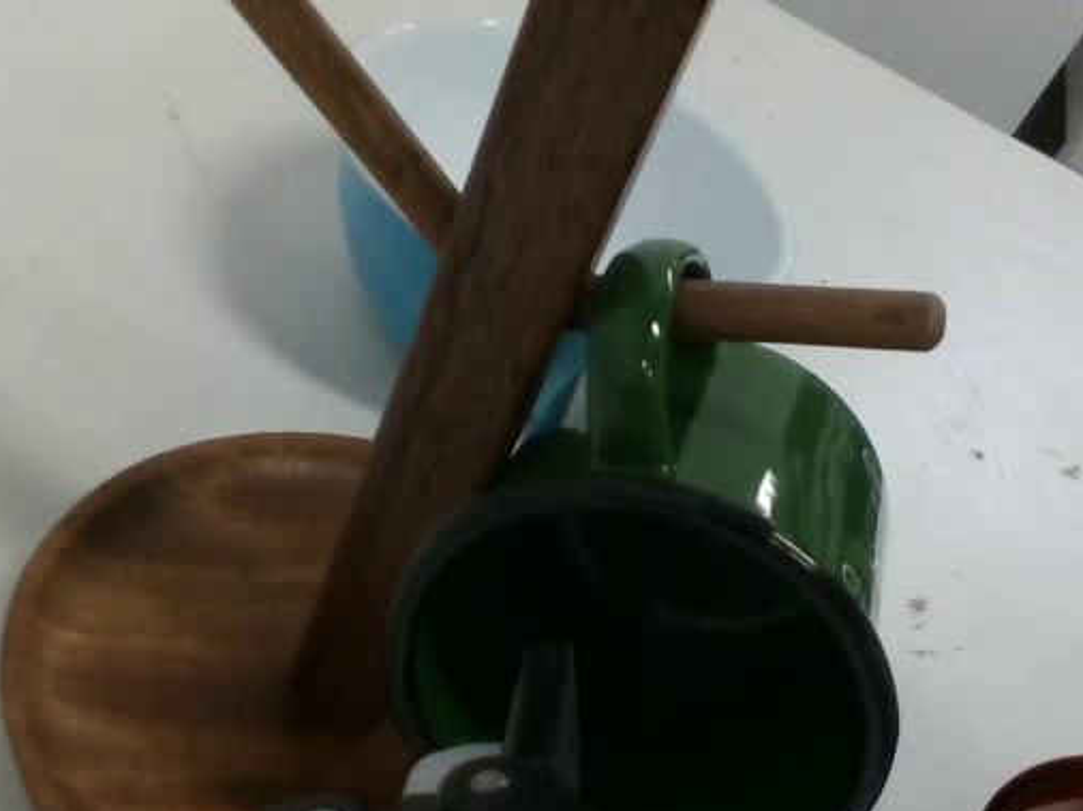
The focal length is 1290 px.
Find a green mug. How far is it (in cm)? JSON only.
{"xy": [692, 683], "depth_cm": 27.4}
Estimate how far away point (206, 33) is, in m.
0.470
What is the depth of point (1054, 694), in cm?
42.3
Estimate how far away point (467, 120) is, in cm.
42.3
